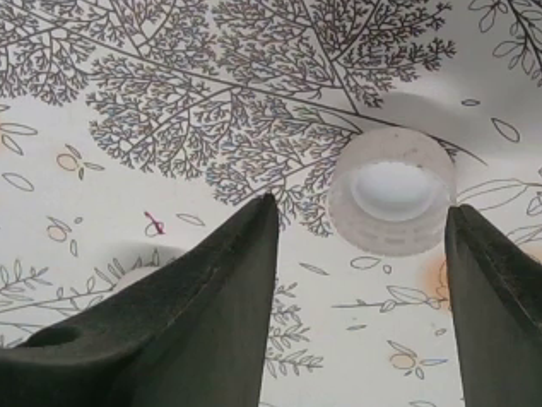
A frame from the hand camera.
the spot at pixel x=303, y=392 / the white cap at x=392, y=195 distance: 0.099 m
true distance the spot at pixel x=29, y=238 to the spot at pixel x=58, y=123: 0.046 m
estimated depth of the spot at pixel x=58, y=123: 0.178 m
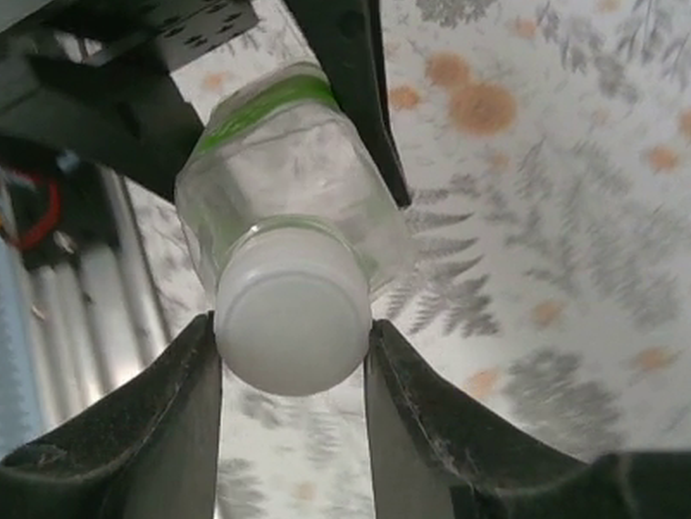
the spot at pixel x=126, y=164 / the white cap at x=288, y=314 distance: 0.090 m
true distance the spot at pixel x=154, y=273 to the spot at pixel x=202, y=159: 0.292 m
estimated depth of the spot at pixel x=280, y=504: 0.387 m
